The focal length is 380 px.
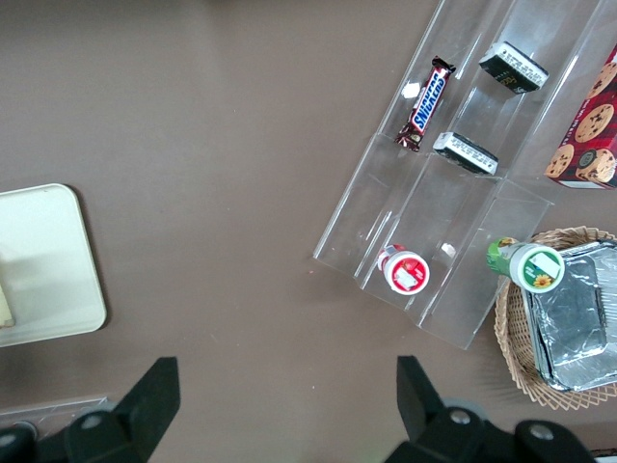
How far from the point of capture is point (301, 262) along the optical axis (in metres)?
0.633

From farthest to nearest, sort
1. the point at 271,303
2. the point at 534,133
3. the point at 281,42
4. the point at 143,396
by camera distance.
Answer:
the point at 271,303
the point at 281,42
the point at 534,133
the point at 143,396

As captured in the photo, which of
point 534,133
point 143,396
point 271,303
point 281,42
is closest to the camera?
point 143,396

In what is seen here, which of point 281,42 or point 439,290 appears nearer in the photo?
point 439,290

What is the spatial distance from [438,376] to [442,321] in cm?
18.1

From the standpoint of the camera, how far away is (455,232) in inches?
23.85

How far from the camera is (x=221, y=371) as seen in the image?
2.140 ft

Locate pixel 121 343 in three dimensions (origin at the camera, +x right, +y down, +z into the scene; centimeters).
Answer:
(-32.1, 19.2, 64.3)

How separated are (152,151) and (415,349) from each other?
0.544 m

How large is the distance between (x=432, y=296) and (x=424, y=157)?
21.4cm

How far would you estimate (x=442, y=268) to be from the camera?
583 mm

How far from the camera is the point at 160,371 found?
0.126 meters

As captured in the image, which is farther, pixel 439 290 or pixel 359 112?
pixel 359 112

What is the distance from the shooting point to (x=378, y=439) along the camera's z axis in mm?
680

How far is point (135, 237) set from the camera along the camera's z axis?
0.620m

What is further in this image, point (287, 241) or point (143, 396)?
point (287, 241)

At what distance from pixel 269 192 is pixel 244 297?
18.0 cm

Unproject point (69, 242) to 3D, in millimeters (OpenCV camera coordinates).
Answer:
(-387, 22, 611)

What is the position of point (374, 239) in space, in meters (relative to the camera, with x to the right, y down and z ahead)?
(0.097, 0.018, 0.619)

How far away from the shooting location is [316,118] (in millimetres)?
604

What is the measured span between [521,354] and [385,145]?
1.300 feet

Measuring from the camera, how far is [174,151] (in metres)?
0.604

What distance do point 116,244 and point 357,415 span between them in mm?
498
